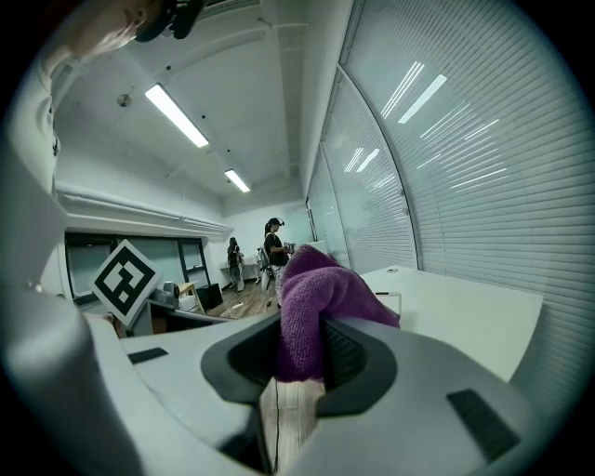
What is the distance between the camera and the surface at 275,123? Round it. Say it as you would aloud.
=> Two hundred thirty-three centimetres.
From this vantage point, how far off is the surface at 364,239? Round it. Say it as you would aloud.
=> One hundred twenty-three centimetres.
dist the surface at 314,169 to the surface at 266,192? Round it. Say it as you would aloud.
=> Two hundred seventy-one centimetres.
